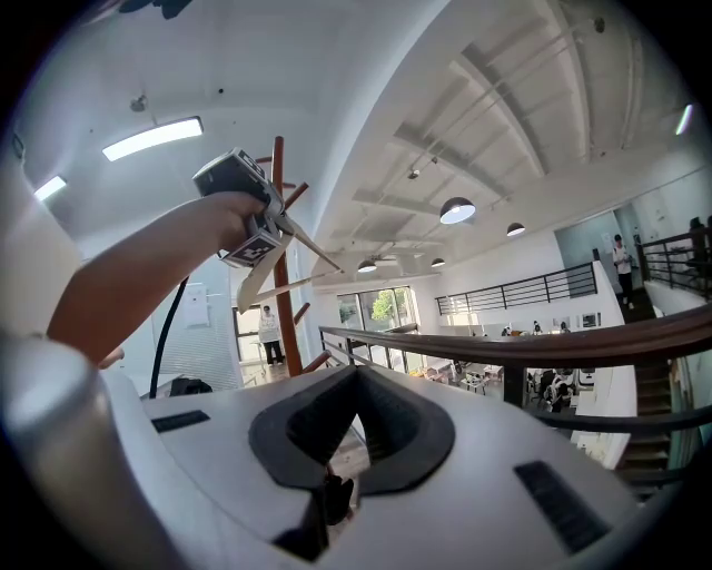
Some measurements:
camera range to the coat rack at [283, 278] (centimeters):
35.6
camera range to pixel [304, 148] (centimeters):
210.9
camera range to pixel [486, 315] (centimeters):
514.1
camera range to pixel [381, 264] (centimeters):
538.7
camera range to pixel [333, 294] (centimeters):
583.9
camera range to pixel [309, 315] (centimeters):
217.1
